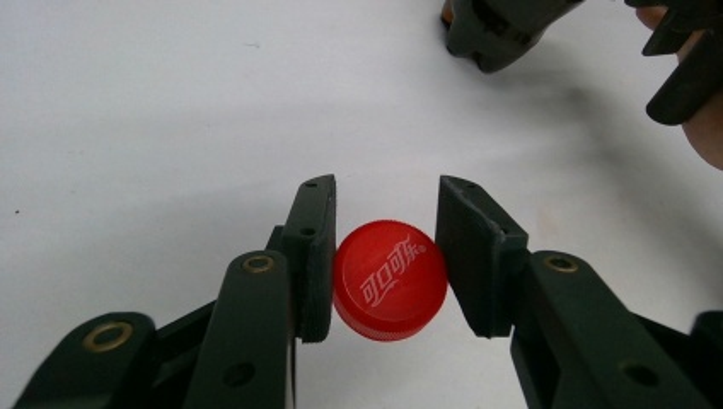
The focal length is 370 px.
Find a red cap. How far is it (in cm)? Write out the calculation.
Pixel: (389, 278)
Opposite edges: (390, 220), (390, 339)
Apparent size = 339 - 220 = 119 px
Physical size ≈ 3.1 cm
Distance from the camera = focal length × physical size / apparent size = 370 × 3.1 / 119 = 9.6 cm
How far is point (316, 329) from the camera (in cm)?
8.5
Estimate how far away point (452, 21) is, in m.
0.231
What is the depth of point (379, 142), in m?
0.192
